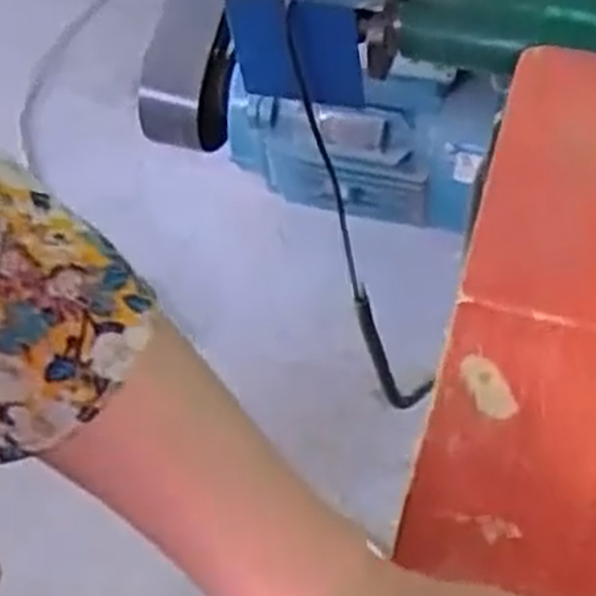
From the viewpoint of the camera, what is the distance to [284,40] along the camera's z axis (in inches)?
28.27

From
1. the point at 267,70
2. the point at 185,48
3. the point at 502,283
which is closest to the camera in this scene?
the point at 502,283

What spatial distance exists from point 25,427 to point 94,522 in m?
0.99

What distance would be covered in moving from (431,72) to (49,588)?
2.610 ft

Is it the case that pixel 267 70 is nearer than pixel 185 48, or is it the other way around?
pixel 267 70

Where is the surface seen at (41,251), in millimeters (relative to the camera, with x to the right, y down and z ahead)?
(-94, -19, 374)

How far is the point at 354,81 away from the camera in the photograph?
0.72 meters

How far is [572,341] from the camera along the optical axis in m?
0.52

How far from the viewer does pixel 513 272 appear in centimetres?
54.5

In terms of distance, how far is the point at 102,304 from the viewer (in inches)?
15.02

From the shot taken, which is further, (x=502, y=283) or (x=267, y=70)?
(x=267, y=70)

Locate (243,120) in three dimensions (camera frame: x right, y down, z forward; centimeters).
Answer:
(-7.5, -24.8, 135.8)

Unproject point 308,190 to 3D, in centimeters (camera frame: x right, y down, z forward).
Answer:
(1.5, -14.8, 133.8)

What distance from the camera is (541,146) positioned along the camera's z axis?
1.986 feet

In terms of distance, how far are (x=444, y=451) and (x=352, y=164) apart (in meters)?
0.86

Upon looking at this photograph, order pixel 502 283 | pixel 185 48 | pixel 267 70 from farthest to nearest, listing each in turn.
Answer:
pixel 185 48 → pixel 267 70 → pixel 502 283

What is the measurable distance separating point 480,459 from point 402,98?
0.82 metres

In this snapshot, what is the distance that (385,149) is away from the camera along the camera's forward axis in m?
1.29

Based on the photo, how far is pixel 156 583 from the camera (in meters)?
1.35

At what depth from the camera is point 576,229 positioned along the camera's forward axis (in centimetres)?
56.4

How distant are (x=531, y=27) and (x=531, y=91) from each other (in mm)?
63

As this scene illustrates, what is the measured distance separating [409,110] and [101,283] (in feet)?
3.03
